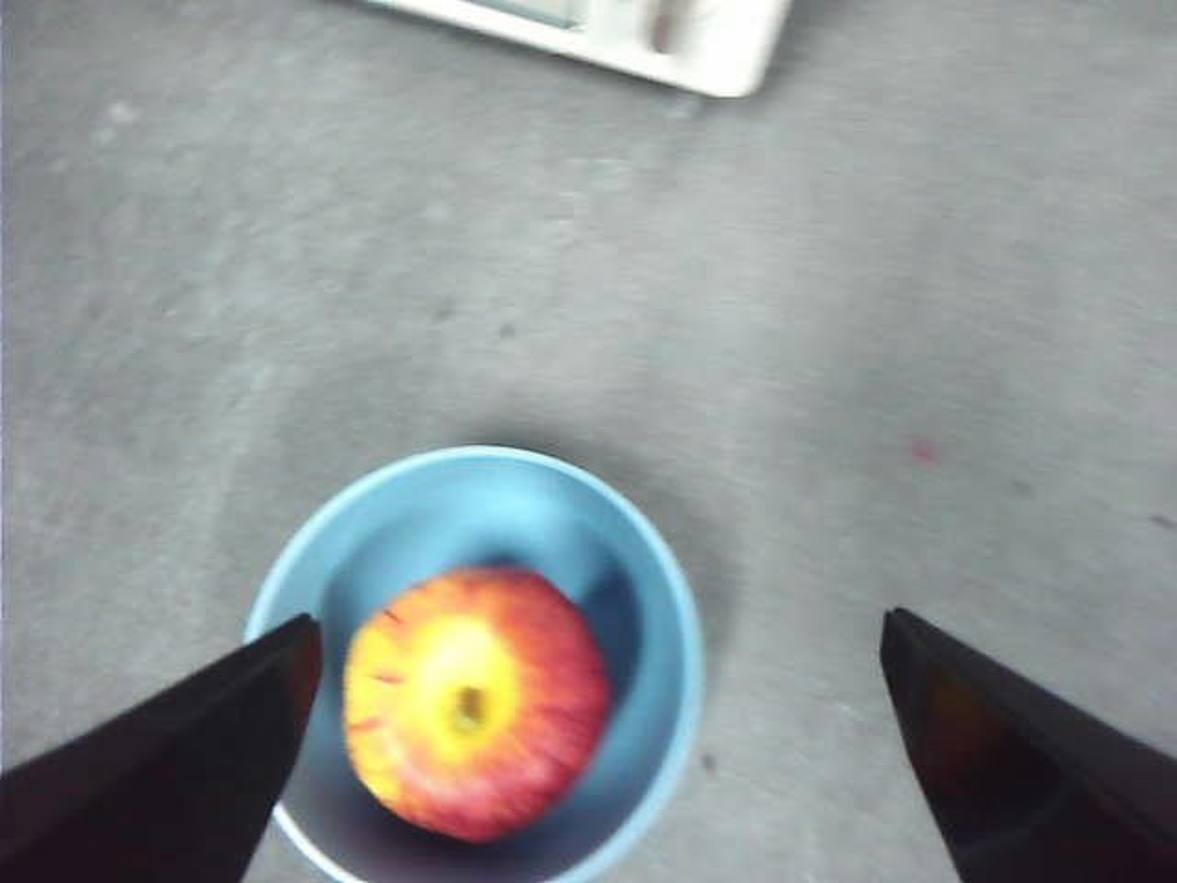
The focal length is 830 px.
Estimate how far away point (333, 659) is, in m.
0.248
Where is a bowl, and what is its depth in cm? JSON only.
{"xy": [431, 514], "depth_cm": 26.2}
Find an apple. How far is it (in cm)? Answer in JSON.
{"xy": [475, 679], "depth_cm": 21.3}
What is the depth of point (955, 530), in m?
0.298
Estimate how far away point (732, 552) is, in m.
0.290
